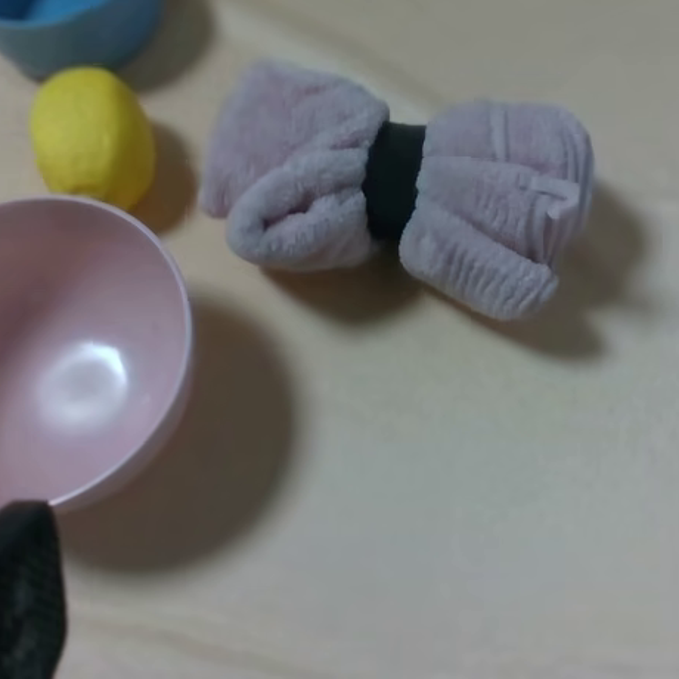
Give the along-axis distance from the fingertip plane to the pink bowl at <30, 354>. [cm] Approximately 31.9 centimeters
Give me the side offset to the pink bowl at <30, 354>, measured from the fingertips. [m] Left by 0.168 meters
